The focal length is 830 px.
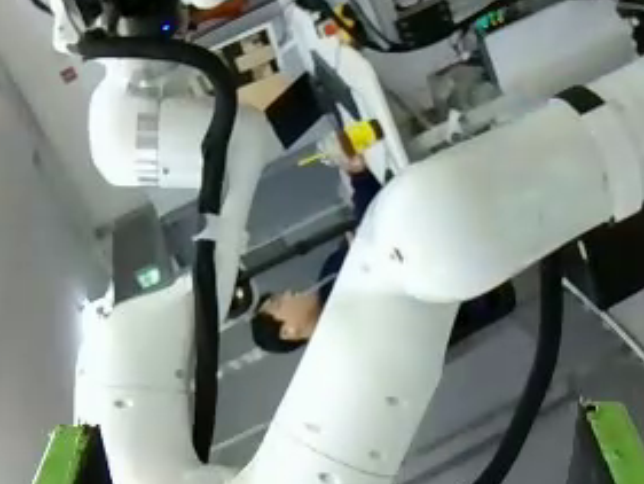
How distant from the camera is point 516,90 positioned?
2.331 metres

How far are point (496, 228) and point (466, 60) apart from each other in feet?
6.220

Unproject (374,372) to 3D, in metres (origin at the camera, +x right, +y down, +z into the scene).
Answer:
(0.040, 0.098, 0.623)

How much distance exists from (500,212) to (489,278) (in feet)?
0.163

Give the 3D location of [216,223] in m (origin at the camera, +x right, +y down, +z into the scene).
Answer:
(-0.102, -0.018, 0.807)

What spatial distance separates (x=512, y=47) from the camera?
2272 mm

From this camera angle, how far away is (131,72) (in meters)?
0.823

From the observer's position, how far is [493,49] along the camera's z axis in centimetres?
227.8

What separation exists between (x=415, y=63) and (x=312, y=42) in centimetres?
61.3

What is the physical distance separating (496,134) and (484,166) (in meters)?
0.047

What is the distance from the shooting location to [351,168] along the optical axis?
2.519 m

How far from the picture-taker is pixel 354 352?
2.056 feet

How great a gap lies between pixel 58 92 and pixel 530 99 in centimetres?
388.3

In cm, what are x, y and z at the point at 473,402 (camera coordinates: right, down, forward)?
(69.5, 73.5, 375.1)

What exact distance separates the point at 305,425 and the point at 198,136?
0.319 metres

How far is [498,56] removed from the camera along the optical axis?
7.475 ft

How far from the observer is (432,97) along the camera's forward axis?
7.782ft

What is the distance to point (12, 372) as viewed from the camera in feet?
10.612
